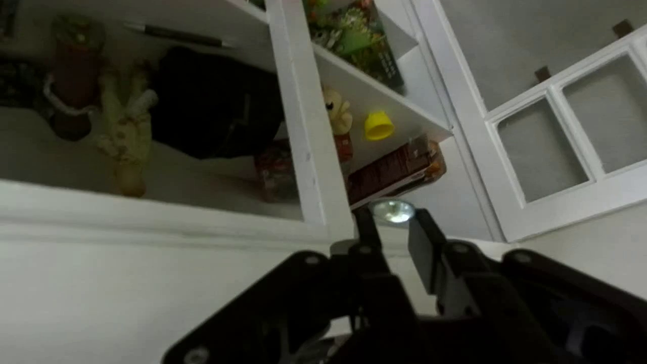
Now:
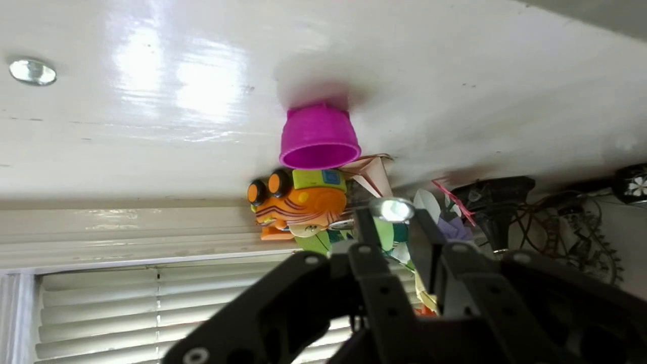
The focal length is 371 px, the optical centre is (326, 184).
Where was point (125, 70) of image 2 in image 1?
out of view
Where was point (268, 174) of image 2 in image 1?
out of view
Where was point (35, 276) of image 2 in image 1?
out of view
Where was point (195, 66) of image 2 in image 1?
out of view
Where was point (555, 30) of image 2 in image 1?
hidden
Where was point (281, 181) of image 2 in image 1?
out of view
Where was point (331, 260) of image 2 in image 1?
on the gripper
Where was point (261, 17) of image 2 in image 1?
out of view
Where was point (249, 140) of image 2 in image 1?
out of view
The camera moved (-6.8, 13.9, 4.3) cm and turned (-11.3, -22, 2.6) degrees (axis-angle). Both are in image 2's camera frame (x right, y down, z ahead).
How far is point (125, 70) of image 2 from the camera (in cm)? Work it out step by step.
Same point in image 1: out of view, so can't triangulate
Depth ≈ 19.9 cm
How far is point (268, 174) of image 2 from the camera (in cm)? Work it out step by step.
Same point in image 1: out of view, so can't triangulate
Depth ≈ 41.1 cm
